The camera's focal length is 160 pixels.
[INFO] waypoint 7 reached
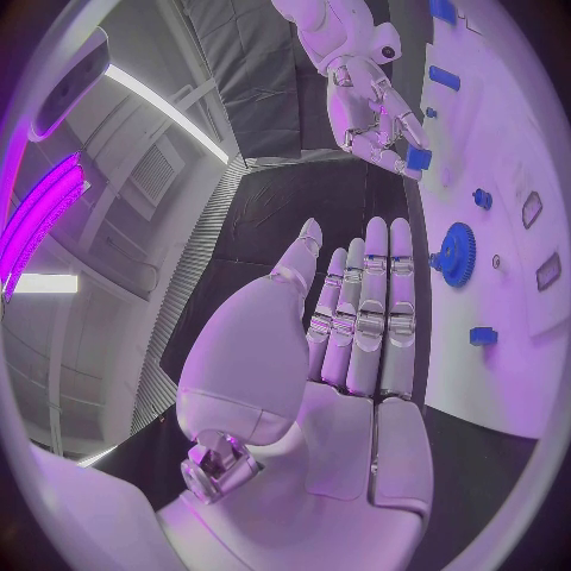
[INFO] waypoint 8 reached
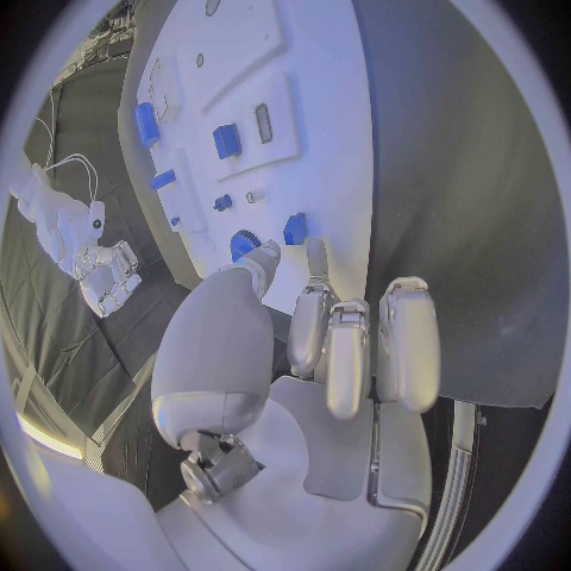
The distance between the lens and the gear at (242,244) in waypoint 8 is 19 centimetres.
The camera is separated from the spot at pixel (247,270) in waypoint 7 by 98 centimetres.
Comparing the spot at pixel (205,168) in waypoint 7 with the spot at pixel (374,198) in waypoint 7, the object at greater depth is the spot at pixel (205,168) in waypoint 7.
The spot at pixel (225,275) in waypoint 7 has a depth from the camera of 104 centimetres.
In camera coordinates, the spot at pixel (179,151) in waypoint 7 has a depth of 161 centimetres.
